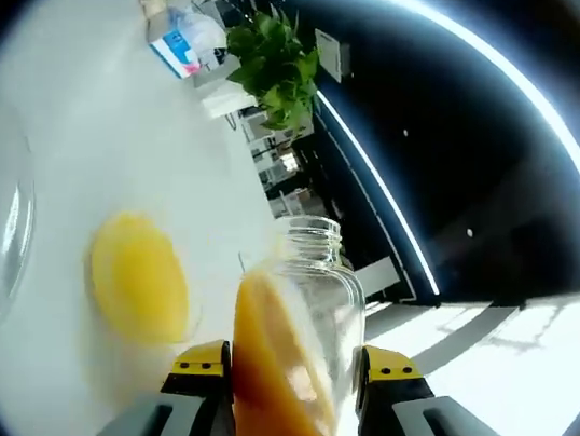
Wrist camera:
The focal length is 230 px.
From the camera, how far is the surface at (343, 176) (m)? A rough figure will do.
~4.9 m
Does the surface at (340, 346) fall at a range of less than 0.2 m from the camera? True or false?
true
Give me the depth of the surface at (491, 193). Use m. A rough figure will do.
~1.9 m
